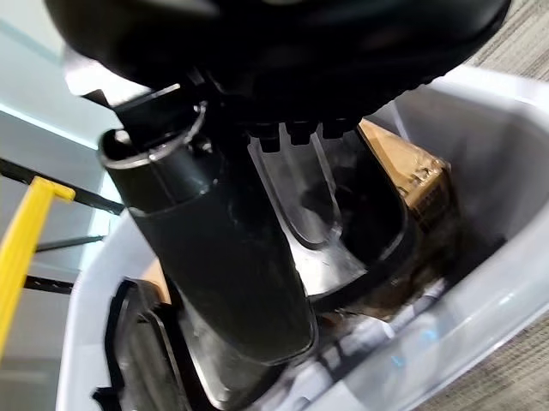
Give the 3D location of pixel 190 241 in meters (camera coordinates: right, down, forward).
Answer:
(-0.021, 0.007, 0.065)

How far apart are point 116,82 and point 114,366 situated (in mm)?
470

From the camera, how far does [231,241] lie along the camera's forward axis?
0.220 ft

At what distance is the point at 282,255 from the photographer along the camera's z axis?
0.261 ft

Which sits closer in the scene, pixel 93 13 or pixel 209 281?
pixel 93 13

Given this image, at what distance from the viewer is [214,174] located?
6.0cm

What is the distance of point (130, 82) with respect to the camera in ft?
0.169

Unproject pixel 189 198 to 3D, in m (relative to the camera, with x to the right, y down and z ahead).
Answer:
(-0.020, -0.004, 0.059)

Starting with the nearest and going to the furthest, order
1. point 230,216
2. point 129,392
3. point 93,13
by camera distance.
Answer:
point 93,13 < point 230,216 < point 129,392

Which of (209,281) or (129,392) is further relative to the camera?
(129,392)

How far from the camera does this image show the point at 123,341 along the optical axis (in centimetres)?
38.7

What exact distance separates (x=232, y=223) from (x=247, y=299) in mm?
26

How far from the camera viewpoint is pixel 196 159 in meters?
0.057

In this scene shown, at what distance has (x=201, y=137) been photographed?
0.183 feet

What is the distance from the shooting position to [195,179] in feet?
0.190

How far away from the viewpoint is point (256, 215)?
0.070 meters

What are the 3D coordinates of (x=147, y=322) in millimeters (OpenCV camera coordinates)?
(-174, 149, 354)

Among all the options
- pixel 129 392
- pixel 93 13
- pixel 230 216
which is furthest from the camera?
pixel 129 392

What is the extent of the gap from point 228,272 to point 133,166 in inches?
1.40

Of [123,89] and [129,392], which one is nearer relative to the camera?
[123,89]

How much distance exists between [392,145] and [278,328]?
0.204 m
